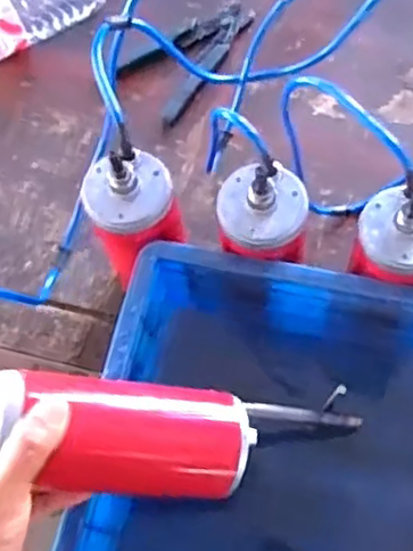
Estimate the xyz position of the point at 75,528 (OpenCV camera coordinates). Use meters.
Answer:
(-0.093, 0.181, 0.503)

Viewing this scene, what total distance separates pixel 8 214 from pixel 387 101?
0.439m

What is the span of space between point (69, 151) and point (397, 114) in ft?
1.207

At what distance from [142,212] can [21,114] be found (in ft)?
1.035

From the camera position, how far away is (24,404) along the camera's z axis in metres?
0.438

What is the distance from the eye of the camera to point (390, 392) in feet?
2.048

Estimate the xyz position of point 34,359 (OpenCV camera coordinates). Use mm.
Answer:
(-170, 84, 713)

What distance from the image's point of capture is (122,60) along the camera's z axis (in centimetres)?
82.2

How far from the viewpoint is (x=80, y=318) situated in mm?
737

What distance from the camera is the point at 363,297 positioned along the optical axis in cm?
57.1

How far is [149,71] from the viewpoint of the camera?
0.851 m

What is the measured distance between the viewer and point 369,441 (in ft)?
2.058

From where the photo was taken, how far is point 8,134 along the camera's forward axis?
81.7 centimetres

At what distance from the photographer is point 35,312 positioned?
0.736 metres

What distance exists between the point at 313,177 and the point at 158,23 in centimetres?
27.8

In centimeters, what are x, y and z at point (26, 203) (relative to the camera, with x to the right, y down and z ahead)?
(-19.4, -7.7, 79.0)
